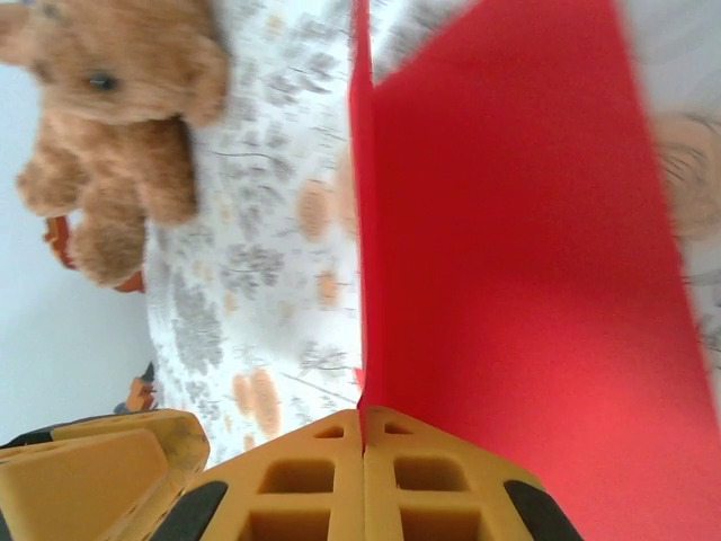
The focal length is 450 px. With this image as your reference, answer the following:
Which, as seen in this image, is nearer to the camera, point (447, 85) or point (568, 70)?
point (568, 70)

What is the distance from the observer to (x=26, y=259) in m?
0.558

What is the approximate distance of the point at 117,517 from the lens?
122 millimetres

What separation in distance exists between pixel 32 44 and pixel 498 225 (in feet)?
0.962

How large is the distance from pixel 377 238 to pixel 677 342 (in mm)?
99

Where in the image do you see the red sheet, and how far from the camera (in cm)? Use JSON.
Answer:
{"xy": [528, 225], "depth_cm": 11.8}

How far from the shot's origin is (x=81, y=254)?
16.46 inches

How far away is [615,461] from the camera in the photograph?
0.107m

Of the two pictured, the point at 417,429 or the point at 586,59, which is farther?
the point at 586,59

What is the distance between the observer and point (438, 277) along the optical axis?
0.476ft

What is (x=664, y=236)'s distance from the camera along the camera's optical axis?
3.70 inches

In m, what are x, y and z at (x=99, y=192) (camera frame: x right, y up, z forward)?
(-0.238, 0.070, 0.401)

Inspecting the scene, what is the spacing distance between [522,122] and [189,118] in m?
0.247

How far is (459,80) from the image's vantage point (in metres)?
0.132

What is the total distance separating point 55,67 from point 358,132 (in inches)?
8.25

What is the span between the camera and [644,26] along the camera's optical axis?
9.3 centimetres

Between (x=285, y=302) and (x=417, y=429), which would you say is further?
(x=285, y=302)

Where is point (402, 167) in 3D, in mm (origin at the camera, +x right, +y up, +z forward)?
(14, 35, 154)
